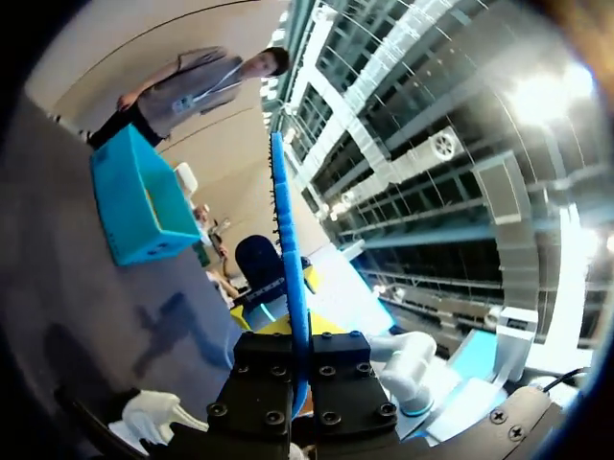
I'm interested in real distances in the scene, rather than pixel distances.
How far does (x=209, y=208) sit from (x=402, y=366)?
2.59 m

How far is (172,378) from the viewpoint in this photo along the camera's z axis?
256 millimetres

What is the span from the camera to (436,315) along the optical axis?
490.7 centimetres

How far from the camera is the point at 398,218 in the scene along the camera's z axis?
5.28 metres

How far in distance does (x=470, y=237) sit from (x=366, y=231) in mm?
3545

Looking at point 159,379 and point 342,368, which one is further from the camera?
point 159,379

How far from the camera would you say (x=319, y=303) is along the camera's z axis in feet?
6.54

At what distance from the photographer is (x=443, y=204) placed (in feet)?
12.78

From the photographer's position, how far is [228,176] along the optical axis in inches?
99.99

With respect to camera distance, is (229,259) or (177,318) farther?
(229,259)

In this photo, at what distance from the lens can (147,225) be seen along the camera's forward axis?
1.002ft

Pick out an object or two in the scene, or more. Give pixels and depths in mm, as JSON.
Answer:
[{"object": "insole", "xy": [289, 259], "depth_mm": 88}]

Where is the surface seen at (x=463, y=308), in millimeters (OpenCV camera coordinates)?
(4321, 1999, 4008)

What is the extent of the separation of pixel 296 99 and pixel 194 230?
582.7cm

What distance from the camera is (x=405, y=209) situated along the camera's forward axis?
16.392 feet

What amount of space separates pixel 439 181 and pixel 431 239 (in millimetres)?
1397

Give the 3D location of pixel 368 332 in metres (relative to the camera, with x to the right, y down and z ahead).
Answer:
(0.649, 0.992, 1.831)

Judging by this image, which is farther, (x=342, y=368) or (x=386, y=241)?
(x=386, y=241)
